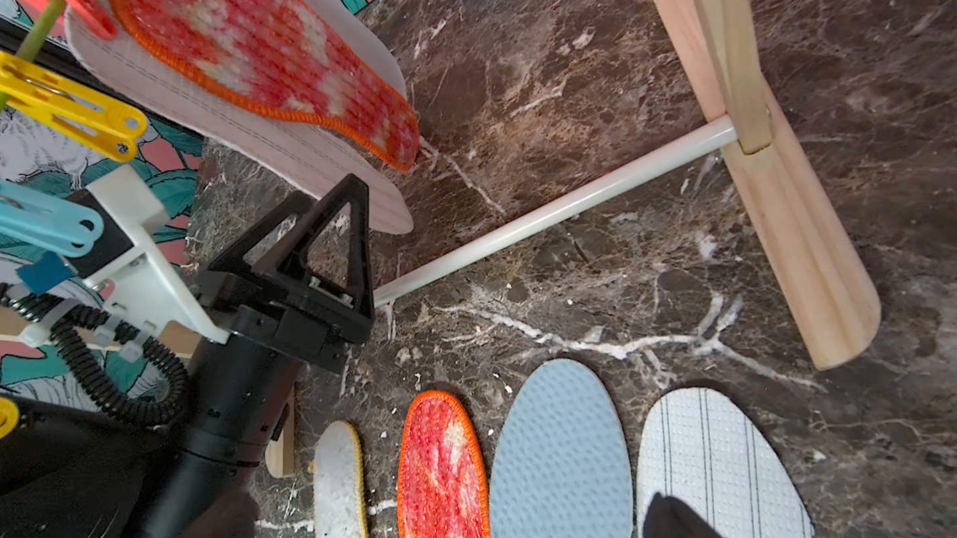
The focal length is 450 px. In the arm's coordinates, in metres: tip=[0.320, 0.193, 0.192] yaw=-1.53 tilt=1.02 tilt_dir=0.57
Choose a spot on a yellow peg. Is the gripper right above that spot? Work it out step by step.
Yellow peg: pixel (100, 122)
Going straight down, the gripper lands at: (672, 478)
Offset right in the image ≈ -0.132 m
Offset up in the image ≈ 0.125 m
Image right, in the arm's axes = (cos(yaw), sin(yaw)) = (cos(-1.53), sin(-1.53)) = (0.041, -0.999)
Image up, in the arm's axes = (-sin(yaw), cos(yaw)) = (0.999, 0.041)
Move = offset right * image right + offset up * image up = -0.132 * (0.041, -0.999) + 0.125 * (0.999, 0.041) = (0.119, 0.137) m
Target = tip + move = (0.320, 0.193) + (0.119, 0.137) = (0.439, 0.330) m
Distance to move = sqrt(0.119^2 + 0.137^2) = 0.181 m
Lined up (within 0.02 m)? 0.181 >= 0.02, so no
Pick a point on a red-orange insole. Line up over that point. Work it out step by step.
Red-orange insole: pixel (443, 496)
Going straight down, the gripper lands at: (672, 478)
Offset right in the image ≈ -0.143 m
Offset up in the image ≈ -0.015 m
Image right, in the arm's axes = (cos(yaw), sin(yaw)) = (cos(-1.53), sin(-1.53)) = (0.041, -0.999)
Image up, in the arm's axes = (-sin(yaw), cos(yaw)) = (0.999, 0.041)
Move = offset right * image right + offset up * image up = -0.143 * (0.041, -0.999) + (-0.015) * (0.999, 0.041) = (-0.021, 0.142) m
Target = tip + move = (0.320, 0.193) + (-0.021, 0.142) = (0.299, 0.335) m
Distance to move = sqrt((-0.021)^2 + 0.142^2) = 0.144 m
Lined up already (within 0.02 m)? 0.144 >= 0.02, so no
